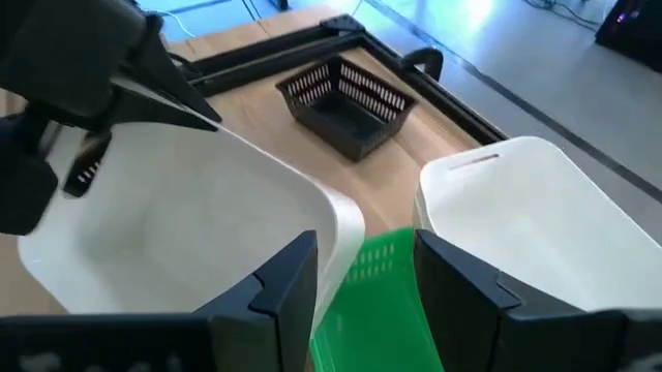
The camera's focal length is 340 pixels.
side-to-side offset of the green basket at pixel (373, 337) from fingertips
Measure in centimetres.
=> 2.3cm to the right to line up with the green basket at pixel (373, 337).
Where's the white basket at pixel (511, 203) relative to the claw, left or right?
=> I'm going with right.
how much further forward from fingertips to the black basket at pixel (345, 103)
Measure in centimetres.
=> I'd say 41.6cm.
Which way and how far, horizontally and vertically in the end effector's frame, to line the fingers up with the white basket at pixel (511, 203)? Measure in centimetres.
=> The in-plane displacement from the gripper axis to the white basket at pixel (511, 203) amounts to 17.8cm to the right and 8.7cm down.
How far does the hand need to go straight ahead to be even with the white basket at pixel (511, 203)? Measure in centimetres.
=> Around 23.7cm forward.
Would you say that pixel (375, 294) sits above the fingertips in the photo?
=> No.
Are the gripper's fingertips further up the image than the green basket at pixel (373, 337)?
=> Yes.
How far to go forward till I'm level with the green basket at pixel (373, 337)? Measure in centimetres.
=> 13.7cm.
